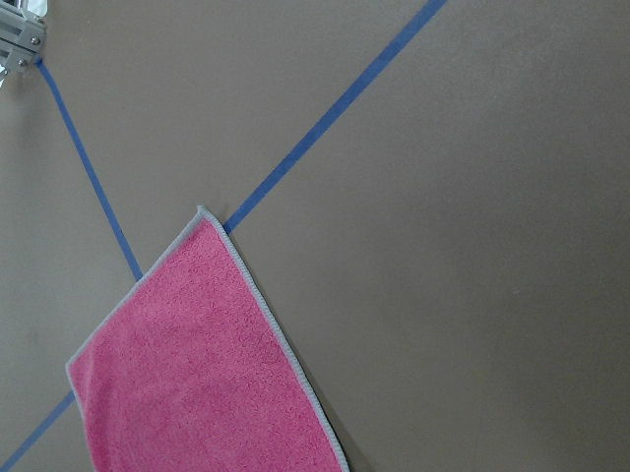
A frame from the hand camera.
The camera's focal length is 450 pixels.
I'd like to know which is nearer the camera: point x=392, y=154 or point x=57, y=199. Answer in a sentence.
From the camera's viewpoint, the closer of point x=392, y=154 and point x=57, y=199 is point x=392, y=154.
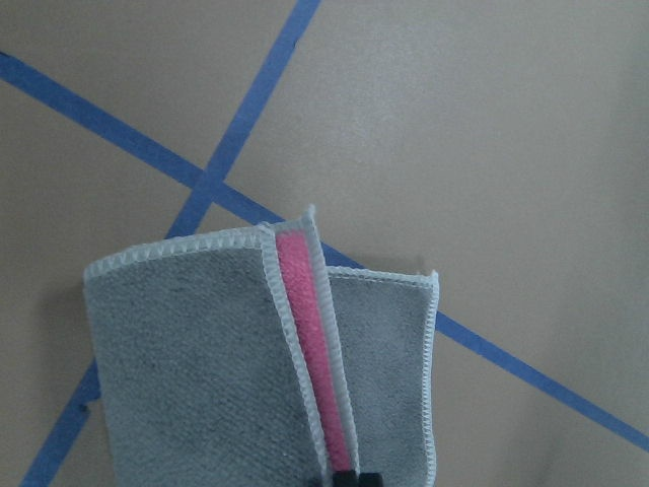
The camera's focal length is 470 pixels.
I'd like to know which is nearer the camera: point x=537, y=386 or point x=399, y=65. Answer in a sentence.
From the camera's viewpoint, the closer of point x=537, y=386 and point x=399, y=65 is point x=399, y=65.
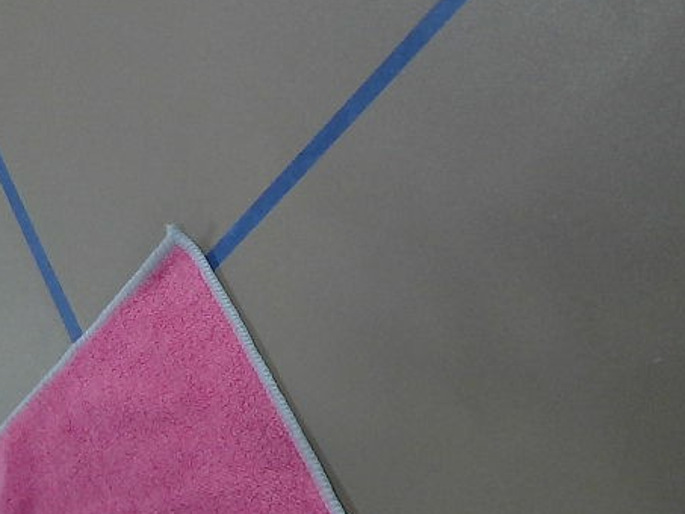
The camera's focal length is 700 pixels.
I'd like to know which is nearer the camera: point x=82, y=402 or point x=416, y=70. Answer in a sentence.
From the camera's viewpoint, the closer of point x=82, y=402 and point x=416, y=70 is point x=416, y=70.
